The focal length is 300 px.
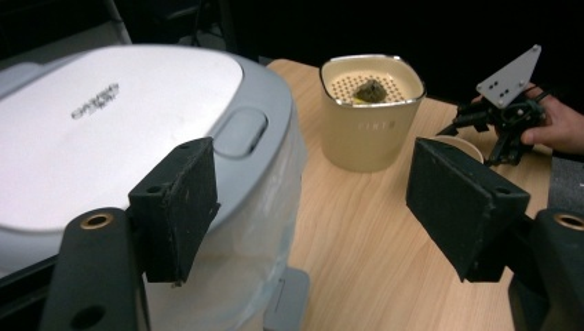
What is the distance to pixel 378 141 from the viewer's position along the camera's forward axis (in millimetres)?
423

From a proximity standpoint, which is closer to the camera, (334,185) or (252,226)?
(252,226)

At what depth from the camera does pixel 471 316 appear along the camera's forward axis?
12.64 inches

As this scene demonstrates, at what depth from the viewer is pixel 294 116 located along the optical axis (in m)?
0.186

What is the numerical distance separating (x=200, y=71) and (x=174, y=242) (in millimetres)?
158

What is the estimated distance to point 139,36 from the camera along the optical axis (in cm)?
211.1

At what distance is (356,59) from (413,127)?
0.565 ft

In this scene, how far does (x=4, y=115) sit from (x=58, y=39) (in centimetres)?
204.4

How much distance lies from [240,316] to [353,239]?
227 millimetres

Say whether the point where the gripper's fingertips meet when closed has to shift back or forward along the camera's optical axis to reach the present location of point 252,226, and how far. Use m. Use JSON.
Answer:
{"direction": "forward", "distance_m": 0.048}

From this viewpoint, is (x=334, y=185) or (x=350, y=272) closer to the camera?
(x=350, y=272)

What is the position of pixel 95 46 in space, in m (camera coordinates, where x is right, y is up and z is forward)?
(-1.223, 0.744, 1.846)

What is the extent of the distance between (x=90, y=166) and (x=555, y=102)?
529mm

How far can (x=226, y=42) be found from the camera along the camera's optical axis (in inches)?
64.23

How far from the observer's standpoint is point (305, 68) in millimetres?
719

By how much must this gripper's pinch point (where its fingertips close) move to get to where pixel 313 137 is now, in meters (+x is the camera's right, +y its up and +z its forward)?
(0.034, 0.047, 0.433)

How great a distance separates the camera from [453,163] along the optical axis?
8.6cm

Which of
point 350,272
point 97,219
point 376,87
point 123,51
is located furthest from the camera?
point 376,87

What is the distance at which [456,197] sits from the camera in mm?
83

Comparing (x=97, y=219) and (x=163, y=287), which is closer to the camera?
(x=97, y=219)

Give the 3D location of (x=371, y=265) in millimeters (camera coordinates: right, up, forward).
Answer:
(97, -122, 367)

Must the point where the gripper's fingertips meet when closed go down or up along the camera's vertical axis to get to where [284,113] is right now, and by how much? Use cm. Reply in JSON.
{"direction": "up", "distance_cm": 2.6}

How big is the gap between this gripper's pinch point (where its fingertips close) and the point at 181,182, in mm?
46

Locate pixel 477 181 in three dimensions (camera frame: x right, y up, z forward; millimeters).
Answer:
(48, -4, 77)

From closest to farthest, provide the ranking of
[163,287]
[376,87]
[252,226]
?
[163,287], [252,226], [376,87]

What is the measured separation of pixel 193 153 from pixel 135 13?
7.896 ft

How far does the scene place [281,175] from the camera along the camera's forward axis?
0.177 m
